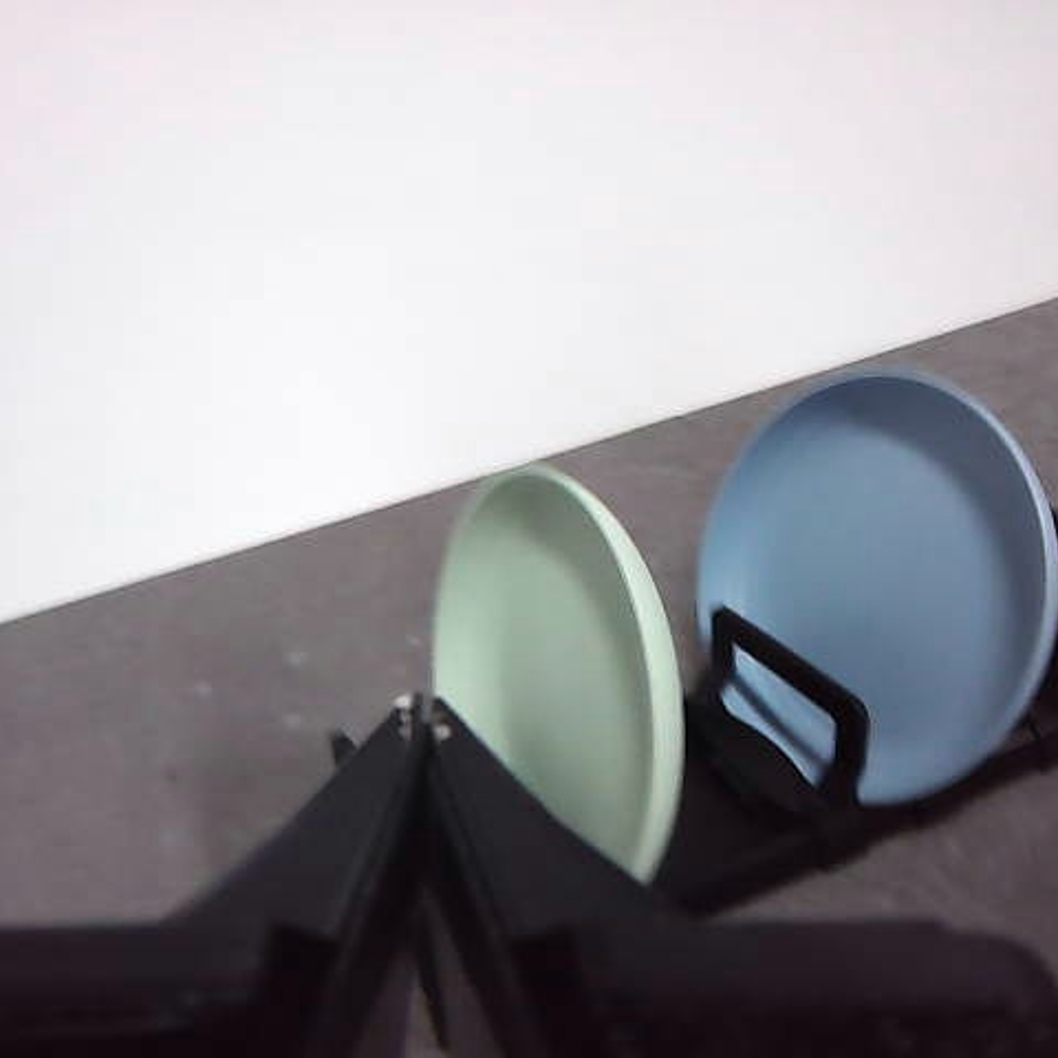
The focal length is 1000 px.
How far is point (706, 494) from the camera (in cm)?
76.6
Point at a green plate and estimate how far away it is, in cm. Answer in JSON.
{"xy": [554, 649], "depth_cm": 45.6}
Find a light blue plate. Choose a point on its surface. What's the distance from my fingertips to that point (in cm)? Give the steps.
Where the fingertips would meet: at (421, 732), depth ≈ 13.3 cm
Light blue plate: at (882, 534), depth ≈ 48.5 cm
Forward = object depth − fingertip depth = 48.5 − 13.3 = 35.2 cm
Right of the fingertips ≈ 22.2 cm
Down from the fingertips ≈ -2.5 cm
Total distance = √(forward² + right² + down²) = √(35.2² + 22.2² + (-2.5)²) = 41.7 cm
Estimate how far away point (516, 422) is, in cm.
87.3
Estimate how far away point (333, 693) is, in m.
0.643
